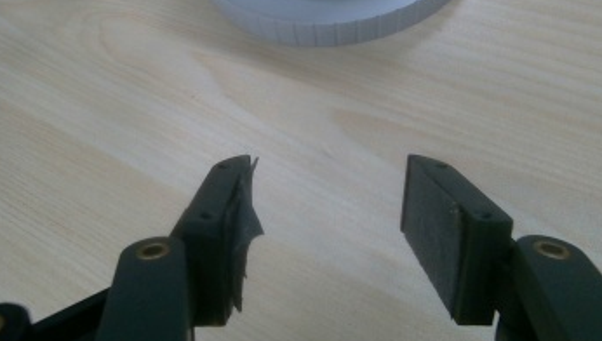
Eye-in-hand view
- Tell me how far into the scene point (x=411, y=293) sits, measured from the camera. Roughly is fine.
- 14 cm
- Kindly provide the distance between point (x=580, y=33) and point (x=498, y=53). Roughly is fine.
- 4 cm
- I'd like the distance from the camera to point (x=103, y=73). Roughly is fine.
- 20 cm
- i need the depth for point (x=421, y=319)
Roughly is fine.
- 14 cm
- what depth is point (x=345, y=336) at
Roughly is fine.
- 14 cm
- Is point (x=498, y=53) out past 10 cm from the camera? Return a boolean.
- True
